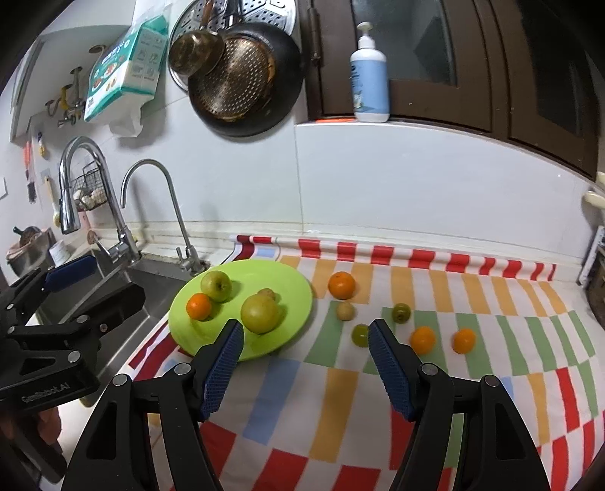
the green apple at pixel (216, 286) z-depth (inches) = 12.9
the small tan fruit at pixel (345, 311) distance from lens (inches) = 11.8
nearest pick (the striped cloth at pixel (469, 365), the larger orange at pixel (341, 285)) = striped cloth
estimated 3D distance, the green apple at pixel (216, 286) to the green plate at pixel (266, 345) (inches) = 4.9
pixel (241, 285) vs the large yellow-green fruit at pixel (260, 314) farther = pixel (241, 285)
measured depth of pixel (345, 349) (inches) = 10.6
depth of the green plate at pixel (266, 345) (inches) = 10.3
depth diff pixel (254, 197) - pixel (235, 79) (inches) = 6.6
